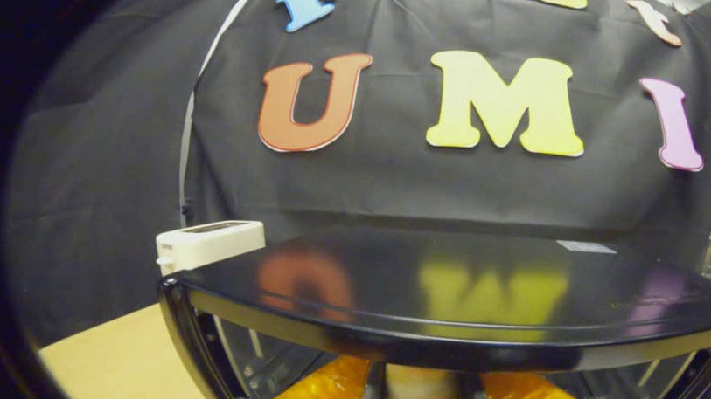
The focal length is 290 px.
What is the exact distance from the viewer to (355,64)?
25.97 inches

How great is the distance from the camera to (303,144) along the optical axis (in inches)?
26.48

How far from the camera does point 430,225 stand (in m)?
0.567

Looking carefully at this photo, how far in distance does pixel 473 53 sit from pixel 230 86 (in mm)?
702

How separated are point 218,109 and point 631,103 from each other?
1143 millimetres

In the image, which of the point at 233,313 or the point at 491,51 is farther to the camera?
the point at 491,51

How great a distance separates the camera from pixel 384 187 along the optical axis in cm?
60.4

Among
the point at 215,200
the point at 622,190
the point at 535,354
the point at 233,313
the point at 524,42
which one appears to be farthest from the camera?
the point at 215,200

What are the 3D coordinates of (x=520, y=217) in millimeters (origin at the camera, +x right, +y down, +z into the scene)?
(334, 36, 501)

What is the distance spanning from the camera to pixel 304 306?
9.4cm

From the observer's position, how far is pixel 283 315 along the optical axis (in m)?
0.087

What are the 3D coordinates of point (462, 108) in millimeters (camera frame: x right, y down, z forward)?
(225, -238, 569)

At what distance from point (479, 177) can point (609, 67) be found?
21.31 inches

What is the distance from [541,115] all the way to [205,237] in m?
0.709

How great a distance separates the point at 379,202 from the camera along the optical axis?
0.605 meters

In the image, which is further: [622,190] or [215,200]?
[215,200]

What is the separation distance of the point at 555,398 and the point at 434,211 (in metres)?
0.519

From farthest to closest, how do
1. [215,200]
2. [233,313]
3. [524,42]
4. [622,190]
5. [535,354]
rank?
1. [215,200]
2. [524,42]
3. [622,190]
4. [233,313]
5. [535,354]

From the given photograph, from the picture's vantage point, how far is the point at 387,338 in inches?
2.95

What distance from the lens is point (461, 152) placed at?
0.562 meters

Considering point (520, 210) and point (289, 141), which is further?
point (289, 141)

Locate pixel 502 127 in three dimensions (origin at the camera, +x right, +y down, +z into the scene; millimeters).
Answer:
(309, -191, 539)

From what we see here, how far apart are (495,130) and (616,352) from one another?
23.13 inches
